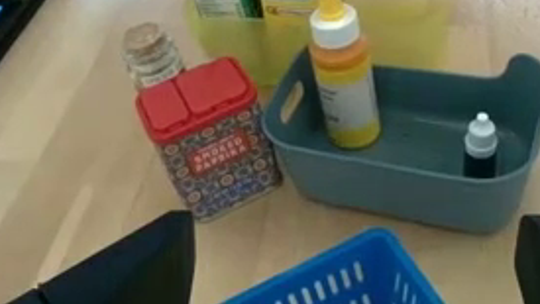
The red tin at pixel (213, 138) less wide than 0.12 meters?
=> Yes
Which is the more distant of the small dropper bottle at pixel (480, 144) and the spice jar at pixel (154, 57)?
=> I think the spice jar.
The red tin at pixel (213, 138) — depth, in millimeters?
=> Its depth is about 362 millimeters.
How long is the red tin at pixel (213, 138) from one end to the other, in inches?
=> Around 3.6 inches long.
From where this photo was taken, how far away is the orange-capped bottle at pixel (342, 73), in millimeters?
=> I'd estimate 376 millimeters.
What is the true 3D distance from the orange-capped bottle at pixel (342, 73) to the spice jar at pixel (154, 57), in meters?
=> Just about 0.153 meters.
